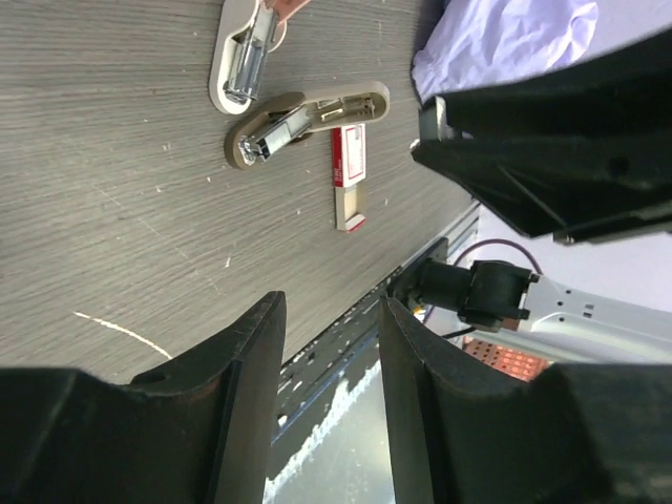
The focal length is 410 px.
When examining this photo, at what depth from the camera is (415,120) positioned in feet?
1.574

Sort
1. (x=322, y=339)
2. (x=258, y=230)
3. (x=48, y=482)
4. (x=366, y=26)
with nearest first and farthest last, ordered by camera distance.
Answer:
1. (x=48, y=482)
2. (x=258, y=230)
3. (x=366, y=26)
4. (x=322, y=339)

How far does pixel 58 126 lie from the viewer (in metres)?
0.174

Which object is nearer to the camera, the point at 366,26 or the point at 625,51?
the point at 625,51

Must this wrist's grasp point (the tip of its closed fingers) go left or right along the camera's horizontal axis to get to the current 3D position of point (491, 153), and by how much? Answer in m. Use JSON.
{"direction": "right", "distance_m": 0.069}

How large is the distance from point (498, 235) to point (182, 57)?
0.746 metres

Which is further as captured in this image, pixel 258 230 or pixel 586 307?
pixel 586 307

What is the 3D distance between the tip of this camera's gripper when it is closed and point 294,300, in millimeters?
205

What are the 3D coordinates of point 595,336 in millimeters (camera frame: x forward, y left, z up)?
(458, -292, -93)

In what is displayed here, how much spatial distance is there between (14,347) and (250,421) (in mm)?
151

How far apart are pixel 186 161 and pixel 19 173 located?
0.269ft

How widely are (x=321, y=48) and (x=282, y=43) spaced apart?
0.150 ft

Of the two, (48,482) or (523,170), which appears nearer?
(48,482)

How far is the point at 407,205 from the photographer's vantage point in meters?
0.516

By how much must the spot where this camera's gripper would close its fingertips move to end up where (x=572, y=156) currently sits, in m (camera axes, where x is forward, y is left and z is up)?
(0.014, -0.097, 0.056)

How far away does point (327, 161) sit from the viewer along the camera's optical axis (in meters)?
0.348

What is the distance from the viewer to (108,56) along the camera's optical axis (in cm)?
18.5

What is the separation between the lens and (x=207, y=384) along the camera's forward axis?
0.214ft

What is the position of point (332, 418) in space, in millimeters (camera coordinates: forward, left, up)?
(453, 5, -182)

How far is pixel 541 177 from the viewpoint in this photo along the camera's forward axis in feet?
0.608

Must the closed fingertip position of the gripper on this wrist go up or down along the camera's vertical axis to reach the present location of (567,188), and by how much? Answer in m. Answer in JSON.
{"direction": "up", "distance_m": 0.047}

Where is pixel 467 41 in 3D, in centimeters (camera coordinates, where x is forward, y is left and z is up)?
(42.8, -13.8, 22.3)

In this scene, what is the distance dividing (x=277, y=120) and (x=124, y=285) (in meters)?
0.136

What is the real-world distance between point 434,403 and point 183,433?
0.039 meters

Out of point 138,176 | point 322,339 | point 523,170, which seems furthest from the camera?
point 322,339

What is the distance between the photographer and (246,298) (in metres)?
0.298

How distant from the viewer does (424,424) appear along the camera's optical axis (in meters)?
0.073
